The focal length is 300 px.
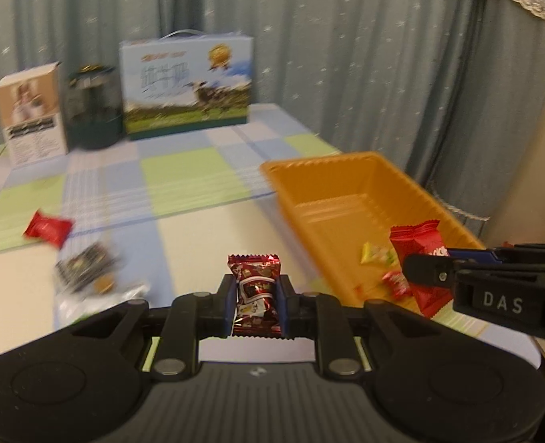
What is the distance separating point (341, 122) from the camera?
1142 millimetres

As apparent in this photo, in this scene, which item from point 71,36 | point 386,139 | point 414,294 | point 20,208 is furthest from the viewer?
point 386,139

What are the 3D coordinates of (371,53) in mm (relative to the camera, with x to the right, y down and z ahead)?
(382, -628, 958)

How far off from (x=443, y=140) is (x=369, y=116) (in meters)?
0.476

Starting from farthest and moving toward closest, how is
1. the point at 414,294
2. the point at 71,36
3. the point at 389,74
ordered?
the point at 389,74 > the point at 71,36 > the point at 414,294

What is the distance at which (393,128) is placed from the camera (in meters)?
1.142

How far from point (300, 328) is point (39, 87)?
608 mm

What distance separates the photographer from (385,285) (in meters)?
0.340

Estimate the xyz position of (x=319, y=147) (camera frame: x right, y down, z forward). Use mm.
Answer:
(99, -155, 609)

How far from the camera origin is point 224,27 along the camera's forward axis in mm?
669

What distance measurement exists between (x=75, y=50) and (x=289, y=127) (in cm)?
61.7

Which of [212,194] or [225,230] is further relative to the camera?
[212,194]

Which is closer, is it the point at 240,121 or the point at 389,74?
the point at 240,121

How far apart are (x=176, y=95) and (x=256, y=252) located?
388 mm

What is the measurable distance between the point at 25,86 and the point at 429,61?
1.276 meters

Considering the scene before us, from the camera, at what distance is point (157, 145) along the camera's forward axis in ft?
1.814

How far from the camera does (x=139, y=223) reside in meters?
0.381

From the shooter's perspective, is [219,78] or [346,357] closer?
[346,357]

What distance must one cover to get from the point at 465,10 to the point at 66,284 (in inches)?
61.30

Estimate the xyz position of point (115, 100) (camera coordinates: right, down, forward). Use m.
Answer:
(-0.316, -0.244, 0.509)

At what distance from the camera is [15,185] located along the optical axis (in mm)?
405

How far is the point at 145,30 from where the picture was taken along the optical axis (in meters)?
0.545

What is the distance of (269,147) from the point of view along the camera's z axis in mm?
588
